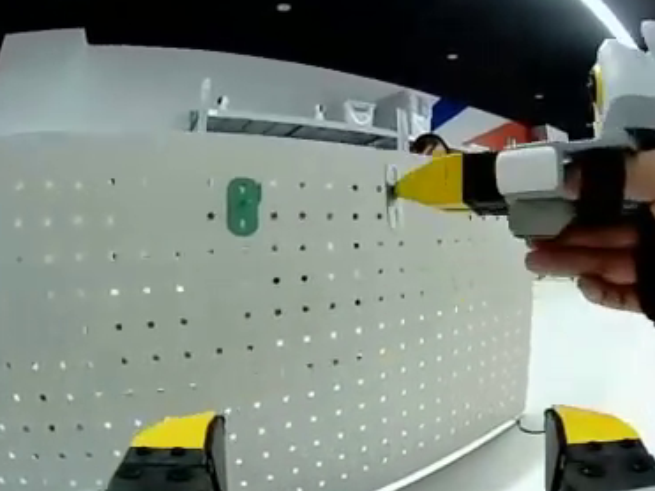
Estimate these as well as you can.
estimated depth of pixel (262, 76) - 111.2 in
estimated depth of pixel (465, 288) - 15.8 in
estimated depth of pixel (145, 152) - 9.7 in
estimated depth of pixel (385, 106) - 114.2 in
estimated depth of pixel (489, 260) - 16.6 in
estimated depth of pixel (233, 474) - 10.8 in
